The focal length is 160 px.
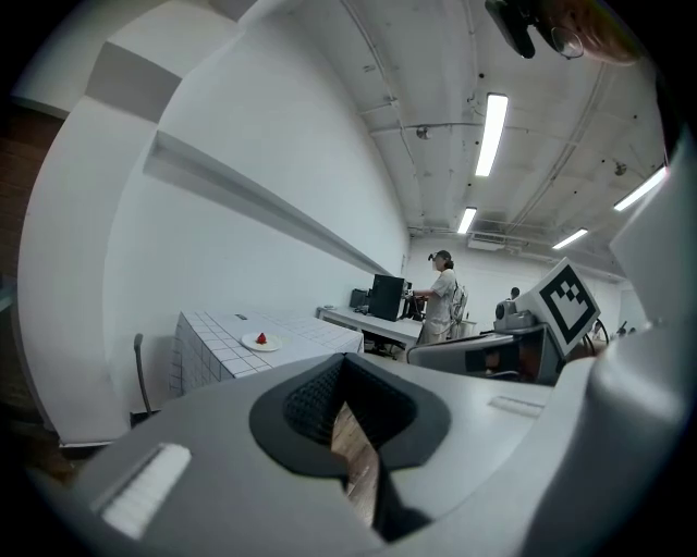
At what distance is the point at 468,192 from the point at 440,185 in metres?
0.658

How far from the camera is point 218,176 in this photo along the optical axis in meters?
0.621

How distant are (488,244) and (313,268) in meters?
4.811

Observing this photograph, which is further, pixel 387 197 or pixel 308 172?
pixel 387 197

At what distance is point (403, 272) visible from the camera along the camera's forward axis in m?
4.516

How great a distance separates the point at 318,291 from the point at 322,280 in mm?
118

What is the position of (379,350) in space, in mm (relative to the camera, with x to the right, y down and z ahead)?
(500, 1177, 2451)

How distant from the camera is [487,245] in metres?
3.745

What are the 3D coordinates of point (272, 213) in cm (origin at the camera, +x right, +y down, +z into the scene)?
(-50.4, -42.5, 100.8)

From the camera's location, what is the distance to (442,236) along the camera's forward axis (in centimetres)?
464.4

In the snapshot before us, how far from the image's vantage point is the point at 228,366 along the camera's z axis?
39.0 centimetres

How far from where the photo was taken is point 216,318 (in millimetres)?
691

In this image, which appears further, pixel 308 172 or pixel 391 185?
pixel 391 185

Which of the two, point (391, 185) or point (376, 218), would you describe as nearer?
point (376, 218)

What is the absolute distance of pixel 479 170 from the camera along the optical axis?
5.375 ft

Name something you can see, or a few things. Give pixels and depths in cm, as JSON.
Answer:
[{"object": "strawberry", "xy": [260, 338], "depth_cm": 59.2}]

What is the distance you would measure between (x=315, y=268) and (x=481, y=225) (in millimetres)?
4754

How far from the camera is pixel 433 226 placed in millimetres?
4297
